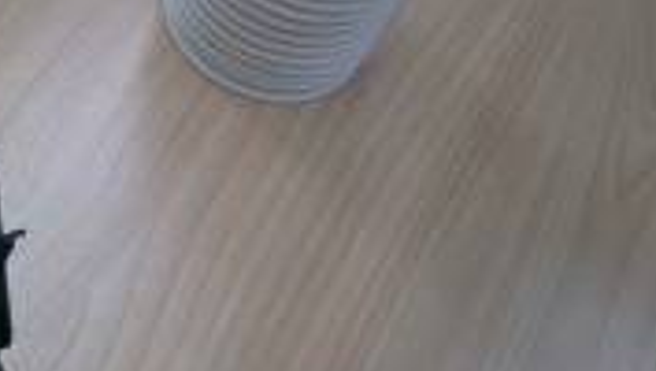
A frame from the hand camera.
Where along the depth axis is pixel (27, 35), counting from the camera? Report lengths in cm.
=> 24.4 cm
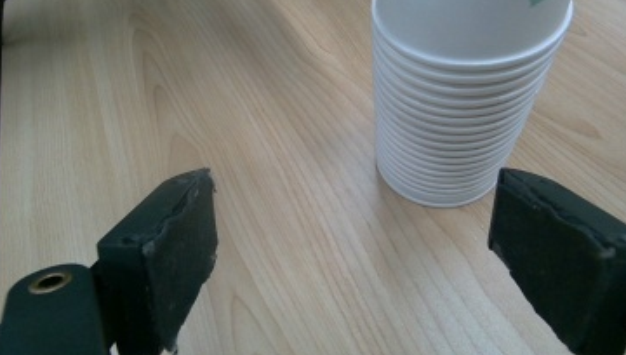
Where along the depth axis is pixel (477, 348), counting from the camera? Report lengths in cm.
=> 16.6 cm
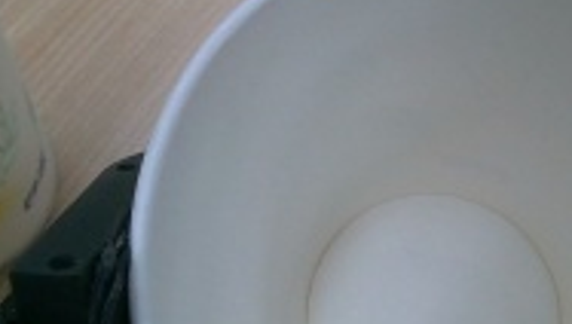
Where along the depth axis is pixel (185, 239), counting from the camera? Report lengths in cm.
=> 8.3 cm
